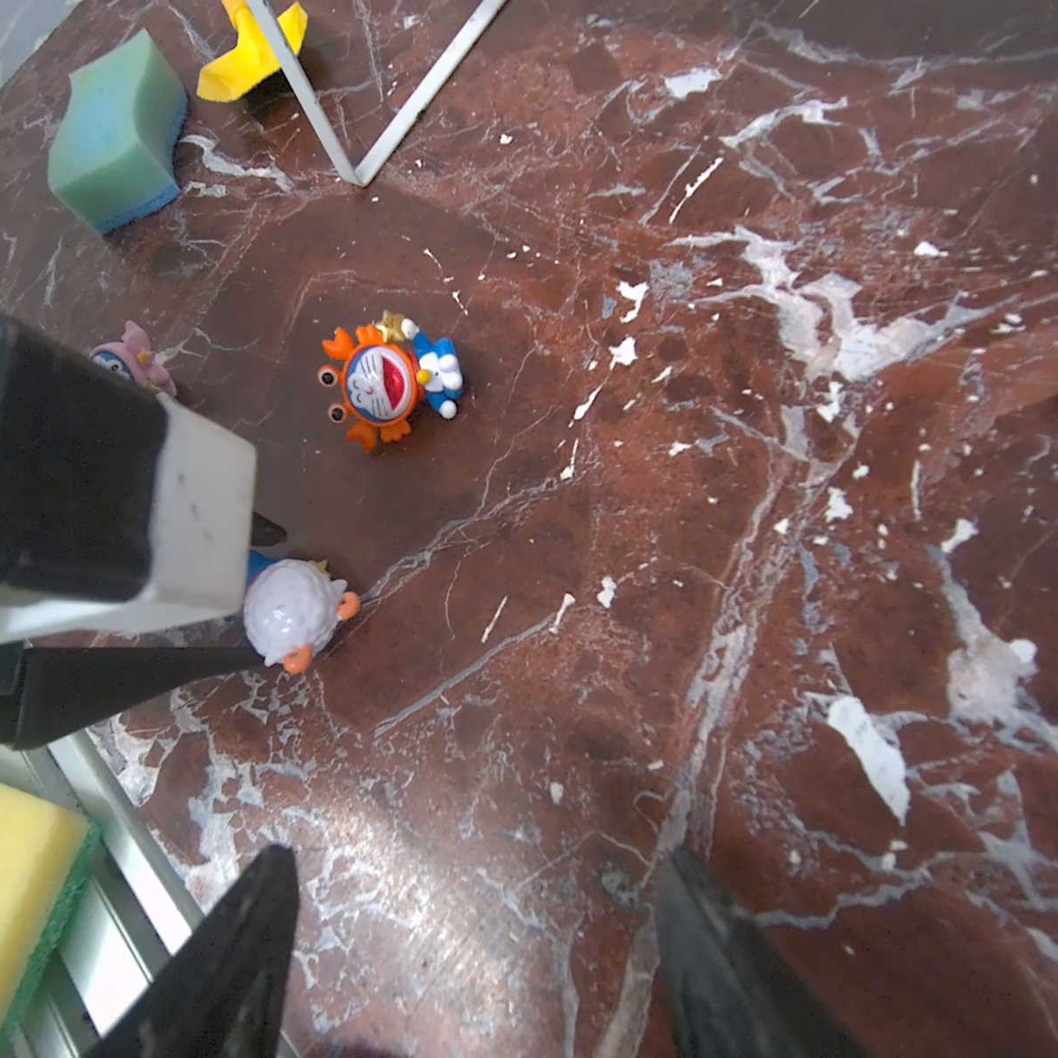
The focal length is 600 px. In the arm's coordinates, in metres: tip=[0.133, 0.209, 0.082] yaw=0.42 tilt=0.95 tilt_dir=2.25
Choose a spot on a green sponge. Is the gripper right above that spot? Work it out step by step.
Green sponge: at (111, 152)
Where the gripper would land: (558, 854)
Error right in the image ≈ -0.208 m
Error up in the image ≈ 0.312 m
Image right, in the arm's axes = (cos(yaw), sin(yaw)) = (cos(0.42), sin(0.42)) = (0.913, 0.408)
Image up, in the arm's axes = (-sin(yaw), cos(yaw)) = (-0.408, 0.913)
Move = error right × image right + error up × image up = -0.208 × (0.913, 0.408) + 0.312 × (-0.408, 0.913) = (-0.317, 0.200) m
Target = tip + move = (0.133, 0.209) + (-0.317, 0.200) = (-0.184, 0.409) m
Distance to move = √((-0.317)² + 0.200²) = 0.375 m
Lined up (within 0.02 m)? 0.375 ≥ 0.02, so no
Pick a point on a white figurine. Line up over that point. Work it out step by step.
White figurine: at (299, 604)
Where the gripper would land: (558, 854)
Error right in the image ≈ -0.070 m
Error up in the image ≈ 0.065 m
Image right, in the arm's axes = (cos(yaw), sin(yaw)) = (cos(0.42), sin(0.42)) = (0.913, 0.408)
Image up, in the arm's axes = (-sin(yaw), cos(yaw)) = (-0.408, 0.913)
Move = error right × image right + error up × image up = -0.070 × (0.913, 0.408) + 0.065 × (-0.408, 0.913) = (-0.090, 0.031) m
Target = tip + move = (0.133, 0.209) + (-0.090, 0.031) = (0.043, 0.240) m
Distance to move = √((-0.090)² + 0.031²) = 0.095 m
Lined up before moving (within 0.02 m)? 0.095 ≥ 0.02, so no
